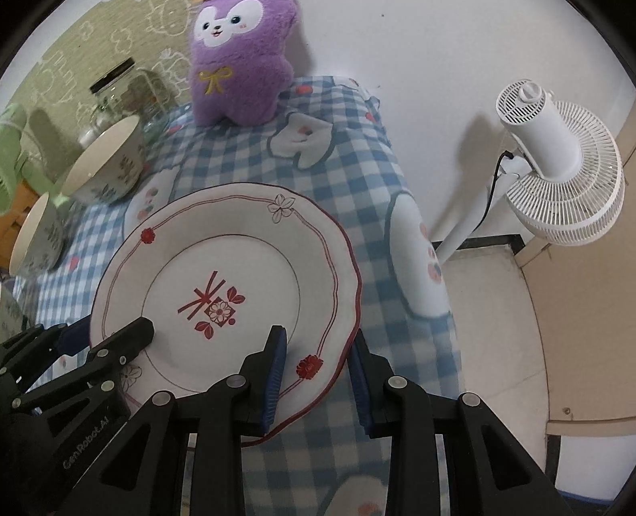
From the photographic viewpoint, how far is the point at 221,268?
0.511 feet

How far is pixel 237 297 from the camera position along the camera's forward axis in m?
0.145

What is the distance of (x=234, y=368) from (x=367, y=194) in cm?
15.4

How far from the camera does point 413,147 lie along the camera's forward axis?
0.457m

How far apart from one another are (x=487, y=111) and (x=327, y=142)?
414mm

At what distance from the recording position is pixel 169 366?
0.118 meters

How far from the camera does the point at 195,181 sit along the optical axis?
8.39 inches

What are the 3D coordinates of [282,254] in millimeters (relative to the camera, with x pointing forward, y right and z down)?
(155, -23, -2)

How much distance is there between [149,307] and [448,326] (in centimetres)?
20.2

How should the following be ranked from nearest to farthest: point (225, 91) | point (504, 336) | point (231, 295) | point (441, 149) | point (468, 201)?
point (231, 295) < point (225, 91) < point (441, 149) < point (468, 201) < point (504, 336)

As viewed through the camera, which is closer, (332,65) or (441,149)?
(332,65)

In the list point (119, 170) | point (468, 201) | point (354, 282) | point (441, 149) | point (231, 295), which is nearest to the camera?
point (354, 282)

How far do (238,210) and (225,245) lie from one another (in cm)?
2.6

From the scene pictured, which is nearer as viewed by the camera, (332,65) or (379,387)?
(379,387)

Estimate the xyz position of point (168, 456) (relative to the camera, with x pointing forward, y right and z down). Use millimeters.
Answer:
(42, -42, 55)

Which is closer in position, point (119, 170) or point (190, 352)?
point (190, 352)

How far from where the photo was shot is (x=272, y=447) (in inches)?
4.50

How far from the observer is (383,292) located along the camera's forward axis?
0.510 feet

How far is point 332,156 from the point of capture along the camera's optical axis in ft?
0.684

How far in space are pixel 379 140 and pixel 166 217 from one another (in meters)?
0.203

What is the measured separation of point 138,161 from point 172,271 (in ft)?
0.498

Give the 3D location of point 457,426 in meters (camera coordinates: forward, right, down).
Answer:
(0.057, 0.046, 0.054)

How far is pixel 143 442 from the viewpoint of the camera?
0.044m
